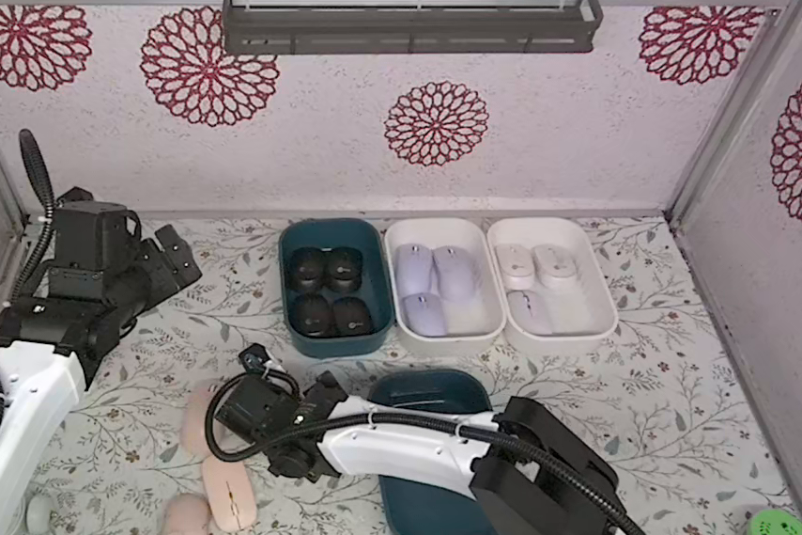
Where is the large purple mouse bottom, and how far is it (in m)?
(458, 270), 1.121 m
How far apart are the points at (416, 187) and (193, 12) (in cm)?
48.7
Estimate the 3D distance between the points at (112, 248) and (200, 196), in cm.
63.1
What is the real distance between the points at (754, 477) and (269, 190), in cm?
85.4
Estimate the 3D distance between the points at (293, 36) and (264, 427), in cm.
49.0
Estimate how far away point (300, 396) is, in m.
0.859
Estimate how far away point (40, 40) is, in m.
1.016
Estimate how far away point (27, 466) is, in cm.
50.2
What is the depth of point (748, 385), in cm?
107.5
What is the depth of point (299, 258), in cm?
114.8
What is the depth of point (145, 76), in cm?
107.0
